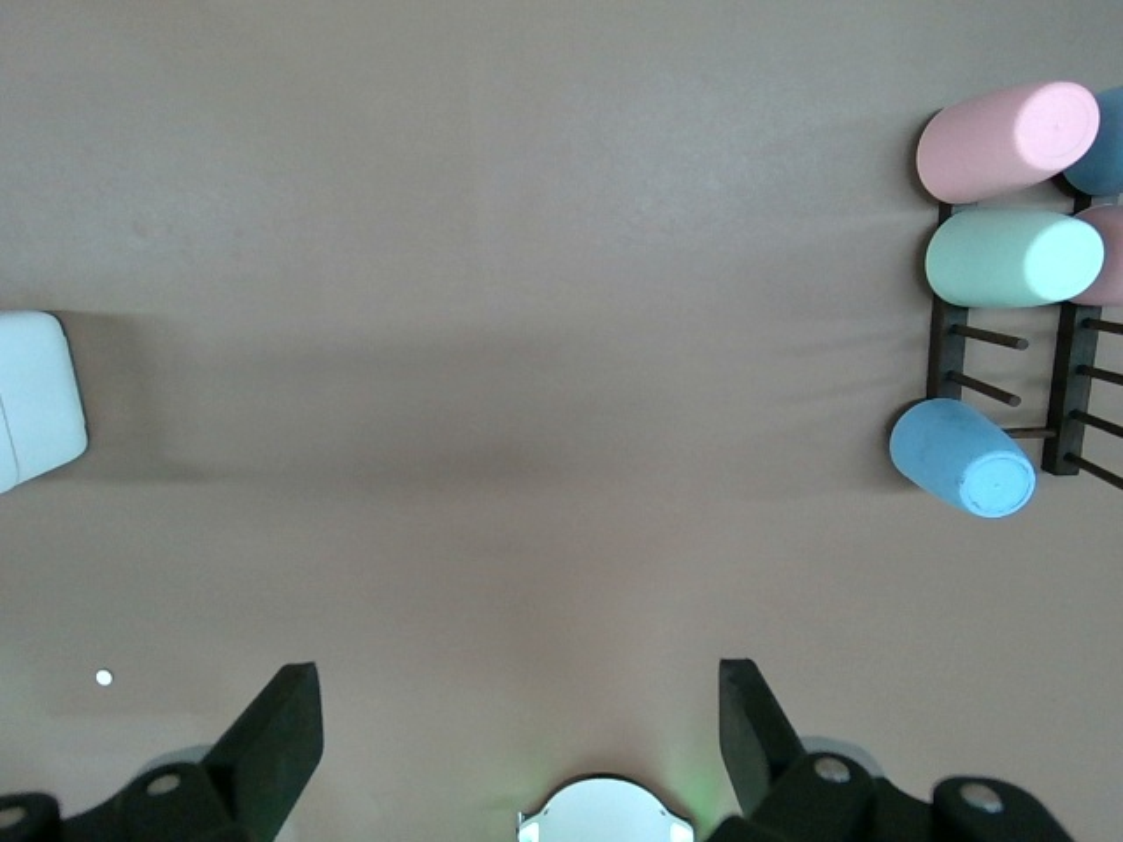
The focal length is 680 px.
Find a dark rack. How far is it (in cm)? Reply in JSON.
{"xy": [1064, 395], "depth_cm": 57.8}
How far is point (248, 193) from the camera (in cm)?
58.3
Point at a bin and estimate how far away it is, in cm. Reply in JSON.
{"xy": [34, 400], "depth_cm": 57.6}
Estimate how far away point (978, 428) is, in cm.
51.5
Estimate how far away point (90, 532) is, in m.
0.681
